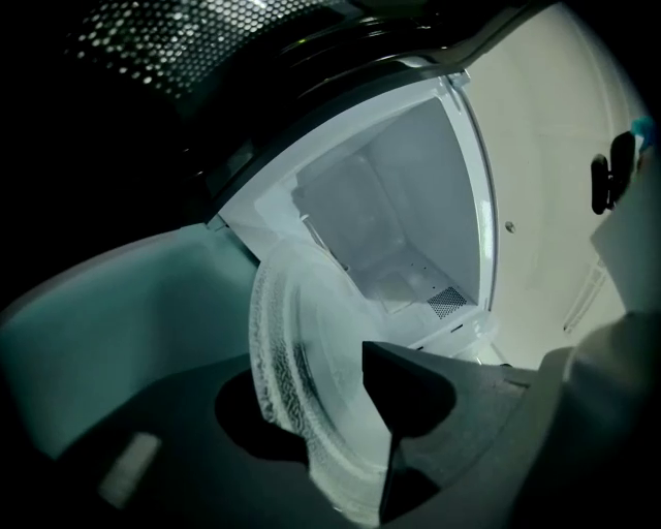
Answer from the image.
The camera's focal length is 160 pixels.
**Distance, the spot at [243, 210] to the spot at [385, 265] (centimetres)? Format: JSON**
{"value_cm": 36}

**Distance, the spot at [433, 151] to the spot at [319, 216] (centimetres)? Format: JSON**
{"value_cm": 28}

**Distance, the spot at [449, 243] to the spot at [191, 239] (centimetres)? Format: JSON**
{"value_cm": 31}

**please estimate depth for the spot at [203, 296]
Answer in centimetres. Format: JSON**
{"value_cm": 8}

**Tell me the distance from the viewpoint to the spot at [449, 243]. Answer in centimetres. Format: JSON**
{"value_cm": 21}

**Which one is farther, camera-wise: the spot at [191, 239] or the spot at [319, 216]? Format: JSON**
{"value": "spot at [319, 216]"}

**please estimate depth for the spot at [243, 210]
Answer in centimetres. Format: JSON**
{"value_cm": 11}

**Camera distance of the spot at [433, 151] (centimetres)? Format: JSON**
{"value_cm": 13}

